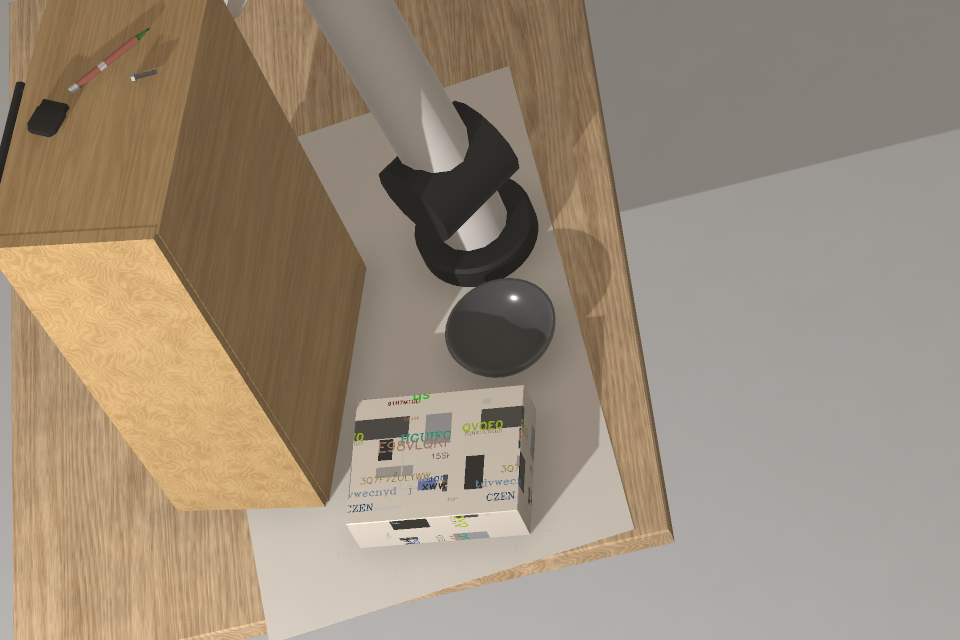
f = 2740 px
how far away is the bowl located at [500, 327] from the camera in this shot
Answer in centimetres. Answer in JSON. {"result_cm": 309}
Please report the distance between the lens and the pen located at [106, 62]. Answer in centimetres. Answer in JSON. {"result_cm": 273}
camera to the spot at pixel [480, 390] distance pls
Answer in centimetres. Answer in JSON. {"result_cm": 299}
What's the distance from my viewpoint to the box located at [442, 467]? Answer in centimetres. Answer in JSON. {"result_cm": 295}
Where along the depth axis is the plug located at [47, 118], counting from the camera? Answer in centimetres. Answer in JSON. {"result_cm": 270}
depth of the spot at pixel [430, 399]
Answer in centimetres. Answer in JSON. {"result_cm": 300}
How far from the camera would you say the spot at pixel [402, 518] is? Answer in centimetres. Answer in JSON. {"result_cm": 293}
I'd like the distance from the camera to the spot at pixel [863, 221]. Answer in centimetres. Answer in JSON. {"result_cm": 386}
